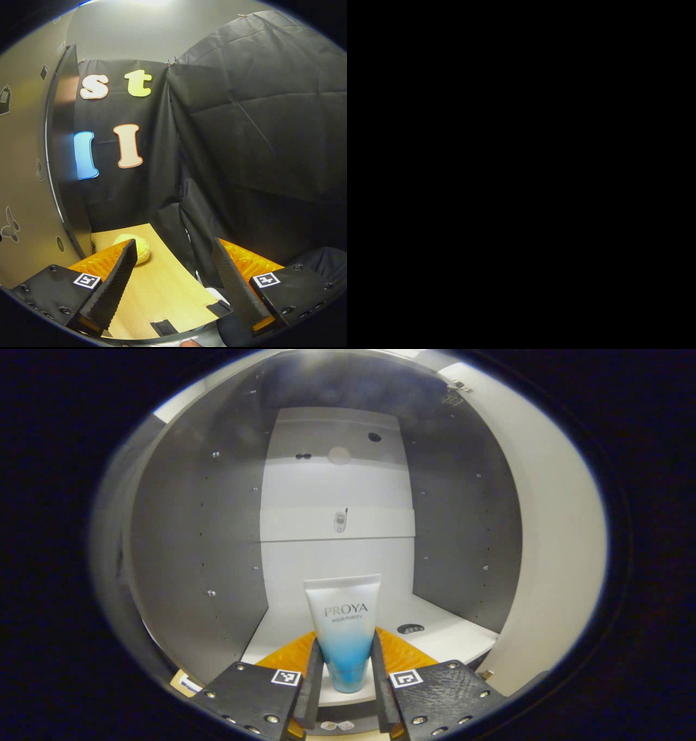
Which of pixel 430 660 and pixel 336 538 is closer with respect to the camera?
pixel 430 660

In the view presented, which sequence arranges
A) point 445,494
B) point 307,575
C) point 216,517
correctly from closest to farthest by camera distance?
point 216,517
point 445,494
point 307,575

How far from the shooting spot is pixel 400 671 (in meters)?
0.07

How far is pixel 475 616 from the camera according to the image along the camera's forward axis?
0.718ft

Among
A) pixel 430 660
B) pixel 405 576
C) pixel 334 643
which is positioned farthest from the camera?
pixel 405 576

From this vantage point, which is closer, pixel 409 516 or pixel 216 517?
pixel 216 517

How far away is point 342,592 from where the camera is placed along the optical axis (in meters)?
0.10

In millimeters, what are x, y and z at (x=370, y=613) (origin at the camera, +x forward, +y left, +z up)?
(110, -16, -51)

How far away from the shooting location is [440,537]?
0.33 meters

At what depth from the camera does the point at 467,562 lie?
25.4 centimetres

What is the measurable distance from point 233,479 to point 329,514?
0.735 feet

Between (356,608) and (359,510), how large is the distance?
32.1 cm

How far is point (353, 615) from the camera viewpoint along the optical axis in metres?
0.10

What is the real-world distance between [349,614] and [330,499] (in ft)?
1.07

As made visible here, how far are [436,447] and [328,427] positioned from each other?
0.980 feet

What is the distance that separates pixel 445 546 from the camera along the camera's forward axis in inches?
12.31

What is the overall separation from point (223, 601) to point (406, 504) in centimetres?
44.4

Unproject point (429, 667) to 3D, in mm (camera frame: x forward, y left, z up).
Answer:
(63, -44, -73)

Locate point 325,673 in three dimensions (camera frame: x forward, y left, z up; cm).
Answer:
(15.0, 2.4, -16.8)

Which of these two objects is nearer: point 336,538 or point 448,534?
point 448,534

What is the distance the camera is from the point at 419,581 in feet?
1.33

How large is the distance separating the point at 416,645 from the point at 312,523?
332 millimetres

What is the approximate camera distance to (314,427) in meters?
0.37
